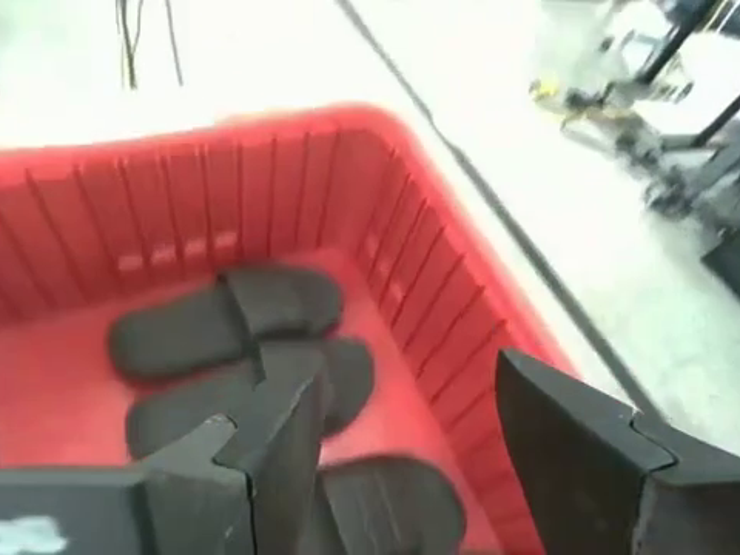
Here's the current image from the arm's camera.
<question>Compute the distance between the fingertips and the slides at (232, 315). Answer in a sentence.</question>
<answer>The slides at (232, 315) sit 425 millimeters from the gripper's fingertips.</answer>
